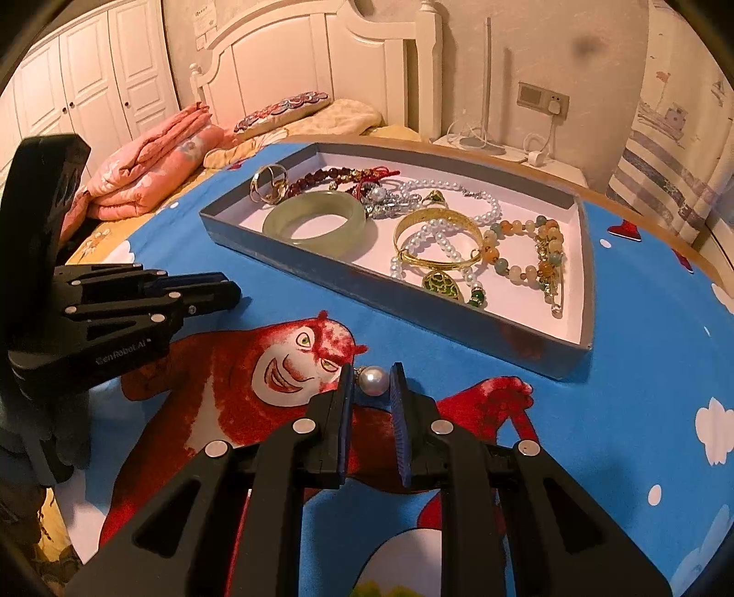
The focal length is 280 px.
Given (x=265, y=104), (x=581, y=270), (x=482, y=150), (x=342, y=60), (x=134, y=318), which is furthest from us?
(x=265, y=104)

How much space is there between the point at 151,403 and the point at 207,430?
0.169 feet

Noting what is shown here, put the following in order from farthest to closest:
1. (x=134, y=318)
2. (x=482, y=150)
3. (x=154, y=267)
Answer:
1. (x=482, y=150)
2. (x=154, y=267)
3. (x=134, y=318)

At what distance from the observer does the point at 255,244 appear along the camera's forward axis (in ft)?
0.610

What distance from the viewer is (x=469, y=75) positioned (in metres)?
0.676

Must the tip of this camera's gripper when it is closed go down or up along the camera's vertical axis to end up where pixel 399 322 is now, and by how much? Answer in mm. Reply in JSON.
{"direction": "up", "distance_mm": 26}

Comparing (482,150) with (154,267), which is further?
(482,150)

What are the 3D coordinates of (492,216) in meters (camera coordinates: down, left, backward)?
(-0.070, -0.100, -0.206)

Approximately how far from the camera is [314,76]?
0.893 m

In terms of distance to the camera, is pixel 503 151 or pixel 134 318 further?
pixel 503 151

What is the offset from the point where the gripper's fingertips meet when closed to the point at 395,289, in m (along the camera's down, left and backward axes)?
(-0.044, -0.012, -0.010)

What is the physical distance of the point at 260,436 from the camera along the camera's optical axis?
117 mm

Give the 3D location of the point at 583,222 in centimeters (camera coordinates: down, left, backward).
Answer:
(-6.3, -16.6, -16.6)

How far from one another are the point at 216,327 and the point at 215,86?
5.919 feet

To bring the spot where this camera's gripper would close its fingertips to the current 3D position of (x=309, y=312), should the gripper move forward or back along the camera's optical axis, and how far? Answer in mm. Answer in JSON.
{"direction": "forward", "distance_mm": 36}

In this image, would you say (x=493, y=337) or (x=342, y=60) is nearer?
(x=493, y=337)

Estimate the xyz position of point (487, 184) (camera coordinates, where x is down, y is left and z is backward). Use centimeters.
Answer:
(-11.1, -11.1, -23.1)

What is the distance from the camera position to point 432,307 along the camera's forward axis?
13.4cm

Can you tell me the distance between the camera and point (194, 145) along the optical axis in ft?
2.739

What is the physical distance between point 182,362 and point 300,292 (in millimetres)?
90

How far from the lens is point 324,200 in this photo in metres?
0.223

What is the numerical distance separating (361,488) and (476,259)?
144 millimetres

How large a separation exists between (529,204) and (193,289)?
0.274 metres

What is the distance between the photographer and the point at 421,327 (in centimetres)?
15.2

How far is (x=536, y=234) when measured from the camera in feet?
0.629

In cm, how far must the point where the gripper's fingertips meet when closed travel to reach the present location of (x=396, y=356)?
2.1

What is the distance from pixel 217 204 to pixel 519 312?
0.256 metres
